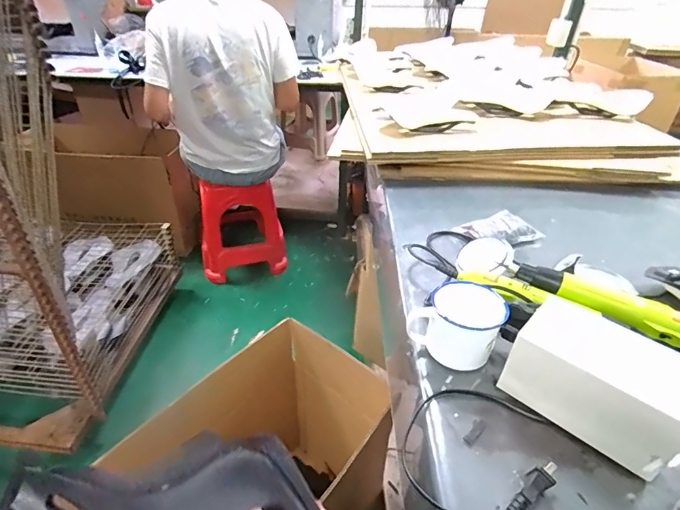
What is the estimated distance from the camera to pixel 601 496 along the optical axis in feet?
1.371

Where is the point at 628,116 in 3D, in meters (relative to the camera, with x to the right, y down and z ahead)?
(0.750, -0.363, 1.139)

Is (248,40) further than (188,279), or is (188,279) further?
(188,279)

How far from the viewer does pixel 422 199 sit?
943mm

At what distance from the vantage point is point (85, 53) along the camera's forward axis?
199.8 cm

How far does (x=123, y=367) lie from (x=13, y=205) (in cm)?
70.8

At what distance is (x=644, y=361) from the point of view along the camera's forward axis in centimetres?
44.1

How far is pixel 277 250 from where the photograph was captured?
193.1 centimetres

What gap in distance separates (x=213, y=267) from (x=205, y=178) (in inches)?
16.24

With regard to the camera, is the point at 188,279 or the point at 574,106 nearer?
the point at 574,106

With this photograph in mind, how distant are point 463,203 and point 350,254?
3.763 feet

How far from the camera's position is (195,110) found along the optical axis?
1.420m

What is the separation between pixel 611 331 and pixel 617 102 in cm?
95.0

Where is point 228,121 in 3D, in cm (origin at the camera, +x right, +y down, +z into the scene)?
(-39.7, -46.9, 142.7)

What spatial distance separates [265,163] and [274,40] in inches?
17.74

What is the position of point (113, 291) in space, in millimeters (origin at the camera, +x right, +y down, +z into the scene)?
(-803, 128, 1405)

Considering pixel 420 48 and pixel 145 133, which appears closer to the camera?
pixel 420 48

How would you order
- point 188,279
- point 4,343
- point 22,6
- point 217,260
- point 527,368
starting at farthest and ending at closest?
1. point 188,279
2. point 217,260
3. point 4,343
4. point 22,6
5. point 527,368

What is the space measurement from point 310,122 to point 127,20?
1.214m

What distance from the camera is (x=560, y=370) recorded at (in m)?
0.448

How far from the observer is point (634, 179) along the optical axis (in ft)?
3.107

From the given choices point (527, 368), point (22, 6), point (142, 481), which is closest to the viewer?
point (142, 481)

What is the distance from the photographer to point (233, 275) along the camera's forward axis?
6.257ft
